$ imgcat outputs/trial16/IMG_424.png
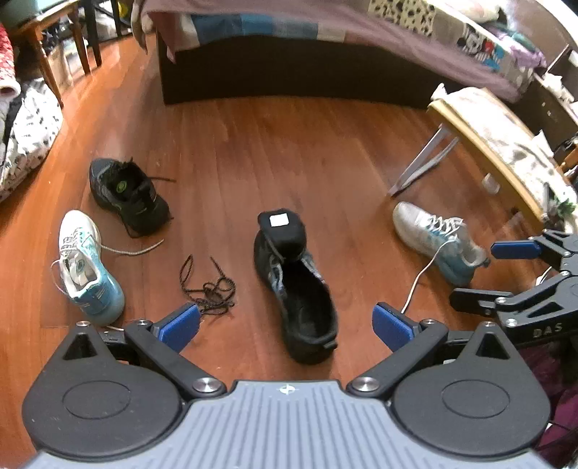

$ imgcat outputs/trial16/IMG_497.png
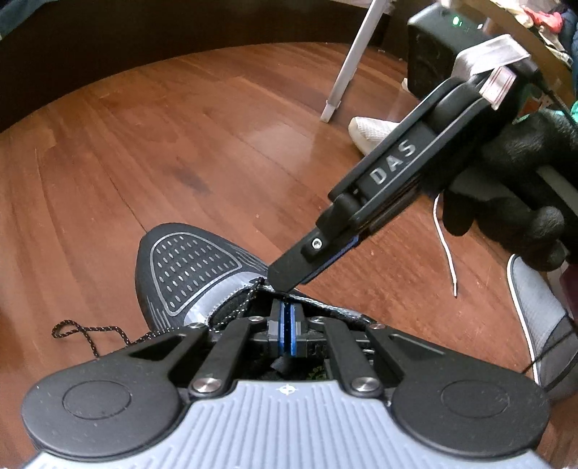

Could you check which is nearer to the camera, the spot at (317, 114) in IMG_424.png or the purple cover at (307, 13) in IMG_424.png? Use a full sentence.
Comparing the spot at (317, 114) in IMG_424.png with the purple cover at (307, 13) in IMG_424.png, the nearer to the camera is the purple cover at (307, 13) in IMG_424.png.
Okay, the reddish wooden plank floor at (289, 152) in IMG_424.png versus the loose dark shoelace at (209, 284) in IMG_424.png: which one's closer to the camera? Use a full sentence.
Looking at the reddish wooden plank floor at (289, 152) in IMG_424.png and the loose dark shoelace at (209, 284) in IMG_424.png, the camera sits closer to the loose dark shoelace.
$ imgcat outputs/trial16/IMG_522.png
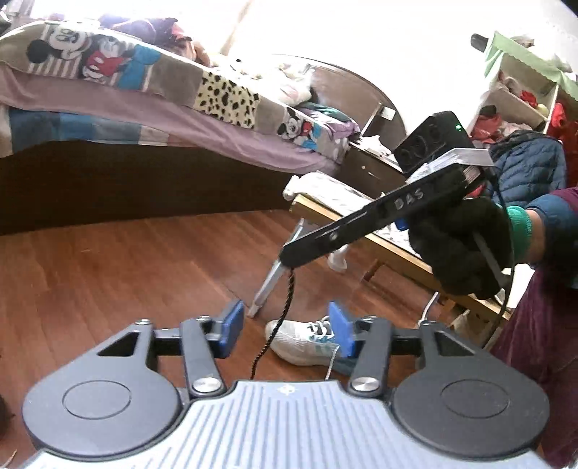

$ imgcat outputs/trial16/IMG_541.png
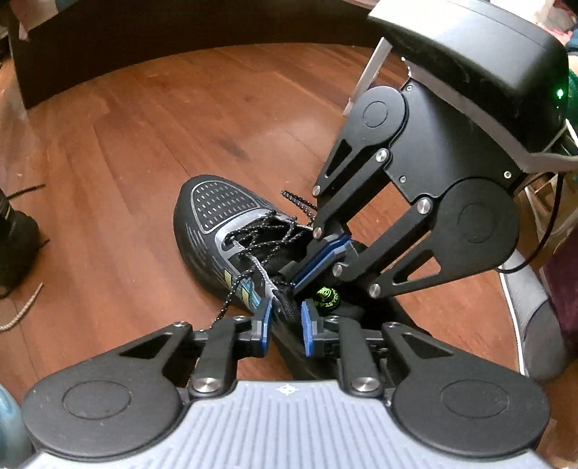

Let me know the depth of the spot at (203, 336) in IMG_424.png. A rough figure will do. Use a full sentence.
In camera coordinates, the spot at (203, 336) in IMG_424.png has a depth of 0.45 metres.
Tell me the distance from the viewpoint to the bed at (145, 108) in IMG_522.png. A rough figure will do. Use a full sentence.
The bed at (145, 108) in IMG_522.png is at a depth of 0.58 metres.
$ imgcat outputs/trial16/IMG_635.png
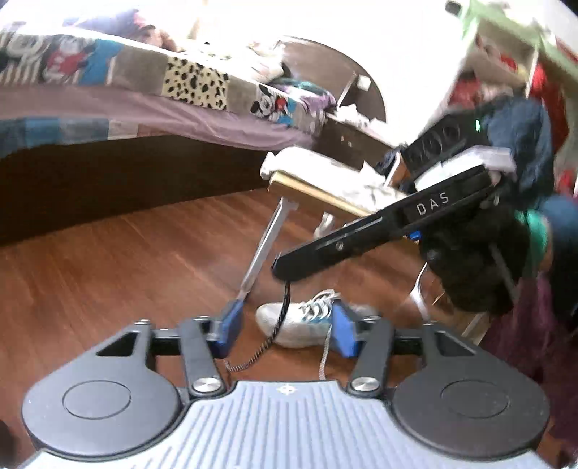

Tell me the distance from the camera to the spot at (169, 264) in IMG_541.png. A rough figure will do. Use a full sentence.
The spot at (169, 264) in IMG_541.png sits 0.25 metres from the camera.
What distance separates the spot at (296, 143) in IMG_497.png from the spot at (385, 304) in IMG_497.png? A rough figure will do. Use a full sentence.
Measured point to point, the spot at (296, 143) in IMG_497.png and the spot at (385, 304) in IMG_497.png are 0.23 metres apart.
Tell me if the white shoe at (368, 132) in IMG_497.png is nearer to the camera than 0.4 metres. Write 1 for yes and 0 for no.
1
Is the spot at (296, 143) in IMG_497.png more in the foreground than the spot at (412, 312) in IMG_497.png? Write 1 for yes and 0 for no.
0
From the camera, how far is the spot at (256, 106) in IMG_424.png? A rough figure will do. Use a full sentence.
From the lens, the spot at (256, 106) in IMG_424.png is about 0.79 metres away.
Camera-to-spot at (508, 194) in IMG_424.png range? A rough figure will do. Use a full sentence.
The picture puts the spot at (508, 194) in IMG_424.png at a depth of 0.35 metres.
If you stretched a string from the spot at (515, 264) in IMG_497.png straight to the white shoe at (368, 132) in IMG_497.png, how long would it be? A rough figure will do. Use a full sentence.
The distance of the spot at (515, 264) in IMG_497.png from the white shoe at (368, 132) in IMG_497.png is about 0.30 metres.
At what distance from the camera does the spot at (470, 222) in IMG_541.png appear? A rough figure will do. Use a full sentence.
Measured from the camera, the spot at (470, 222) in IMG_541.png is 0.11 metres away.
